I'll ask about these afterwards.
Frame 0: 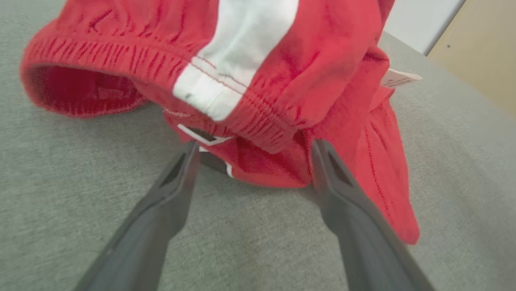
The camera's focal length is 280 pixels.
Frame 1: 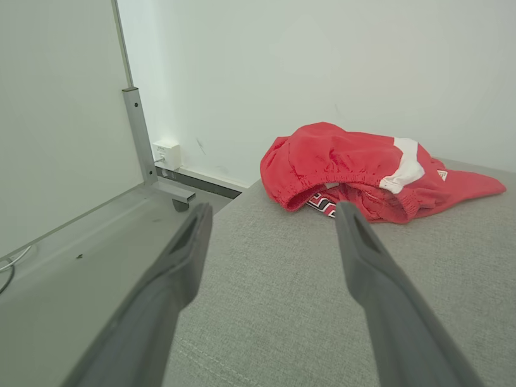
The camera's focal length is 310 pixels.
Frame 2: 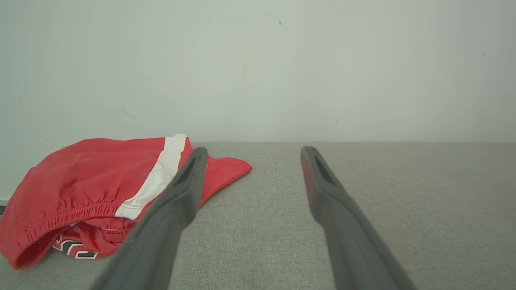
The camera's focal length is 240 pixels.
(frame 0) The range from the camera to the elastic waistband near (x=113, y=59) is 11.3 centimetres.
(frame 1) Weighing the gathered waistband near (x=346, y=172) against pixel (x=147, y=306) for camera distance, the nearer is pixel (x=147, y=306).
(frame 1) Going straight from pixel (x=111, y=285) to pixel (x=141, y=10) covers 76.4 centimetres.
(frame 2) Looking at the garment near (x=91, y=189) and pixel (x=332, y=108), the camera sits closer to the garment near (x=91, y=189).
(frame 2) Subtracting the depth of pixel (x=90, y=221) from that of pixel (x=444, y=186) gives 13.7 centimetres.
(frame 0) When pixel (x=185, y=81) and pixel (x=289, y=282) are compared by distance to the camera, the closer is pixel (x=185, y=81).
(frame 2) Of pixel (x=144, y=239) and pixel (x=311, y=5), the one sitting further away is pixel (x=311, y=5).
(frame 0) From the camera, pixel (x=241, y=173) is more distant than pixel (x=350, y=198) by 6.1 centimetres.
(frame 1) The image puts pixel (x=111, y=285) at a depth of 70.1 centimetres.
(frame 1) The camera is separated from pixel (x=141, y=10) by 89.0 centimetres.
